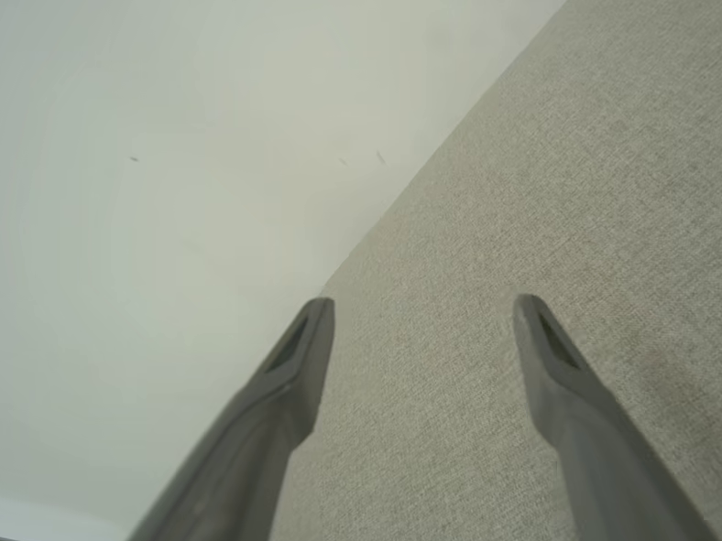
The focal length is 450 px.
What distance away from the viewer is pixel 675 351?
0.130m

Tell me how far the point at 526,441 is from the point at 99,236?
0.703 meters

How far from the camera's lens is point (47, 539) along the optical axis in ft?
3.893

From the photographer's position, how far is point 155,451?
0.981 m

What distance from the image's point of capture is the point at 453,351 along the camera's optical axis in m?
0.225

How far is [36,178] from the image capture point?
66.4cm

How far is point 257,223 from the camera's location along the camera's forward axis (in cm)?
68.1

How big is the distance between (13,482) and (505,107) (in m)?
1.262

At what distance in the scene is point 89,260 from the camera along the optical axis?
730 millimetres

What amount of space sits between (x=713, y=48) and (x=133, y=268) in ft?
2.453

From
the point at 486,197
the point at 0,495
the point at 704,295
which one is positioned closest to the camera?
the point at 704,295

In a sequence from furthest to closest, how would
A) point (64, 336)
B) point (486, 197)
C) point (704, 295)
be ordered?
point (64, 336), point (486, 197), point (704, 295)

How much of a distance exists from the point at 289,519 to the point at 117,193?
0.541m

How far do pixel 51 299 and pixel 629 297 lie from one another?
2.773 ft

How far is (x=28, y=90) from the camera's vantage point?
0.603 m

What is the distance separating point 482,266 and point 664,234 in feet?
0.328

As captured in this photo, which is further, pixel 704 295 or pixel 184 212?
pixel 184 212

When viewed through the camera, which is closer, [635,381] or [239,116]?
[635,381]

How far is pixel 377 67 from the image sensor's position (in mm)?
557

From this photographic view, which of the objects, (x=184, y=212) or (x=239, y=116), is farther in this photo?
(x=184, y=212)

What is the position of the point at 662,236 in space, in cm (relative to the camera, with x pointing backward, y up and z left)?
(-15.3, 1.3, -11.3)

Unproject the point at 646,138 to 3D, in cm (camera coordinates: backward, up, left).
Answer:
(-18.3, 5.9, -12.5)

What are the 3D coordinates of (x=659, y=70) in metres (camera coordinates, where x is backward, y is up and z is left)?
(-0.198, 0.097, -0.142)
